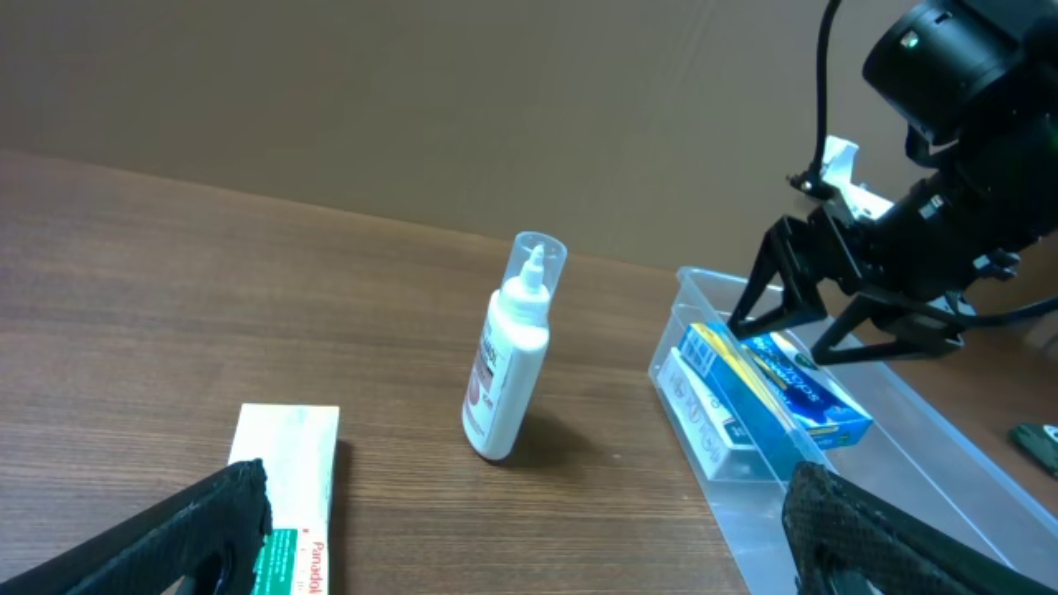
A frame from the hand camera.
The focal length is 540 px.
the small white bottle at (516,333) measured width	3.7 cm
